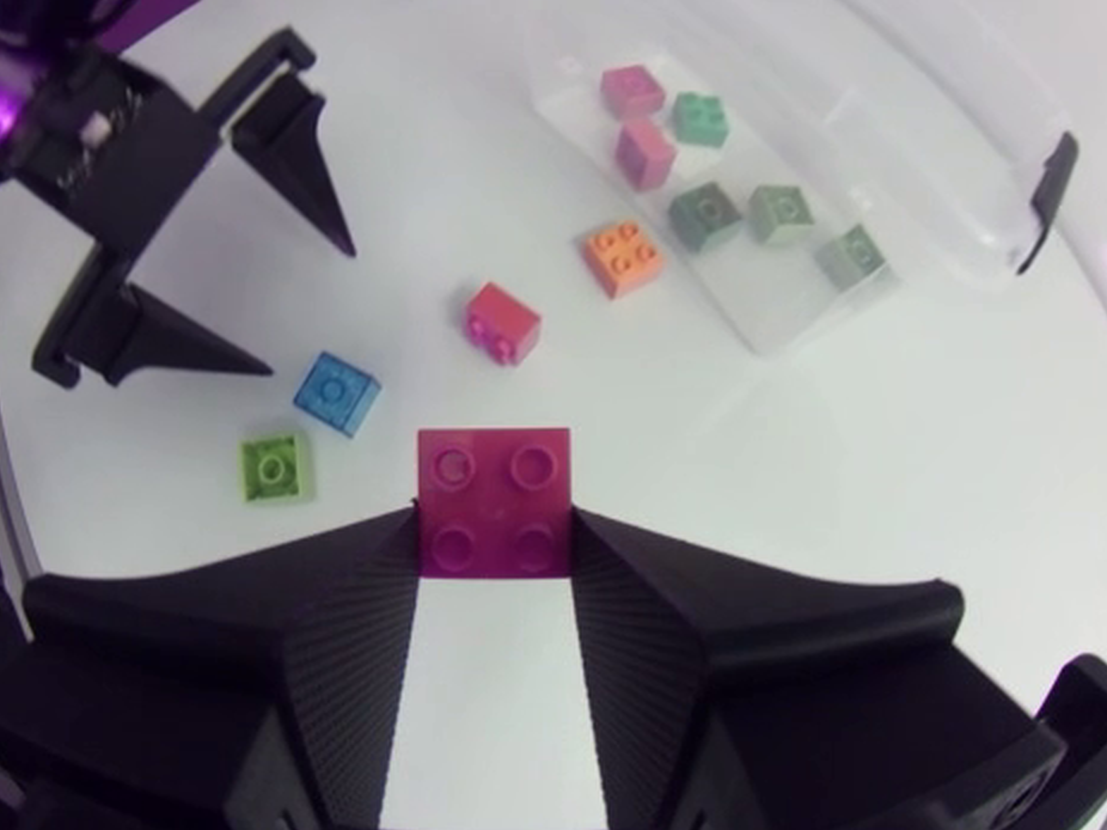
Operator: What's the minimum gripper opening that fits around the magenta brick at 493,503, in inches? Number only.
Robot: 1.2
